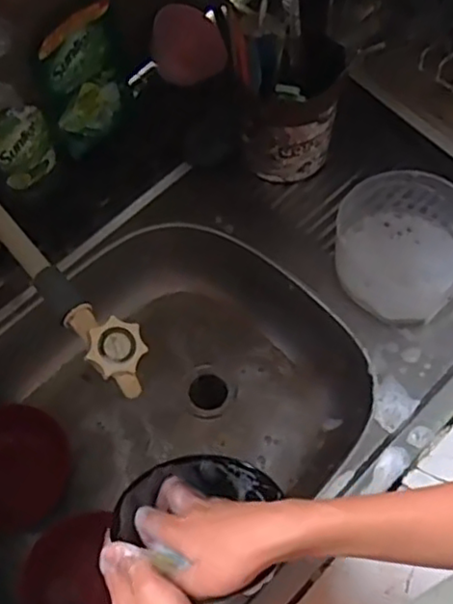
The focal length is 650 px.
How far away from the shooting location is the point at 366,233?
2.473 feet

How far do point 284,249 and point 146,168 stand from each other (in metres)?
0.20

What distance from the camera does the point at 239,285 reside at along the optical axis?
81.1 centimetres

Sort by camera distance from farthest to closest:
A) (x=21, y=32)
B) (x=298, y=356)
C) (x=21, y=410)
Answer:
1. (x=298, y=356)
2. (x=21, y=410)
3. (x=21, y=32)

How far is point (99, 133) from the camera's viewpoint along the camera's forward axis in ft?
2.65

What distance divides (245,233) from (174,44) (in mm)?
242

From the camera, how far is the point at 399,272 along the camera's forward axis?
71.2 cm

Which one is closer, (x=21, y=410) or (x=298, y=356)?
(x=21, y=410)

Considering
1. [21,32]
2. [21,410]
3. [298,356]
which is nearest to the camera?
[21,32]

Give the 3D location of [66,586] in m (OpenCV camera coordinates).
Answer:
(-0.173, 0.309, 0.671)

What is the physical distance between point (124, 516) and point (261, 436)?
0.25 metres

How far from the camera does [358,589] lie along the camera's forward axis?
0.56m

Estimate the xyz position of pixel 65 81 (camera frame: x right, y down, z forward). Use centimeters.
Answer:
(-18.6, -25.0, 76.0)

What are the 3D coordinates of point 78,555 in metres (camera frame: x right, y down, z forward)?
(-0.170, 0.292, 0.716)

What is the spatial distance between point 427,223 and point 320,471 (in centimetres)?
30.5

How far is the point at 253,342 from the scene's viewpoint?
2.705 ft

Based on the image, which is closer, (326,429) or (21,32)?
(21,32)

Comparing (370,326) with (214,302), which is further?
(214,302)

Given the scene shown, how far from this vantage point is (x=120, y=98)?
2.717 feet

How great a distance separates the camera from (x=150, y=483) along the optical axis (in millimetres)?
560

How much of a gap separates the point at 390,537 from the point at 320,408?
35.8 centimetres

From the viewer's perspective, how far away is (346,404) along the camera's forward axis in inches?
28.88

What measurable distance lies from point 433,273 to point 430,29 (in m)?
0.25
